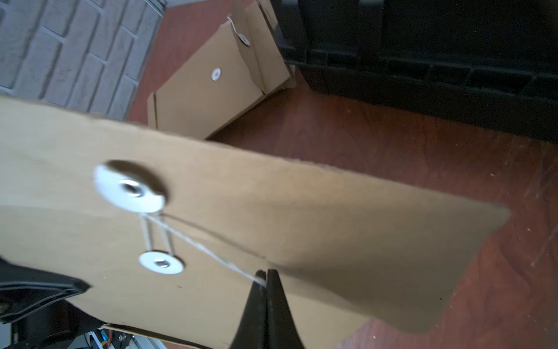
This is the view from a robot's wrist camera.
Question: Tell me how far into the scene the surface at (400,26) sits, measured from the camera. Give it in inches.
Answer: around 5.8 inches

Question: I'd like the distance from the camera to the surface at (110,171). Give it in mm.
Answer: around 66 millimeters

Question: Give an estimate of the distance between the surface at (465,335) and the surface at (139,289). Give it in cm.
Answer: around 31.3 centimeters

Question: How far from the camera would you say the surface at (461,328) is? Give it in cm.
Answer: around 20.3 centimeters

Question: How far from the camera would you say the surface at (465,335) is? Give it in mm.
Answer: around 201 millimeters

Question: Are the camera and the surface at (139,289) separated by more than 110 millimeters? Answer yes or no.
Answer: yes

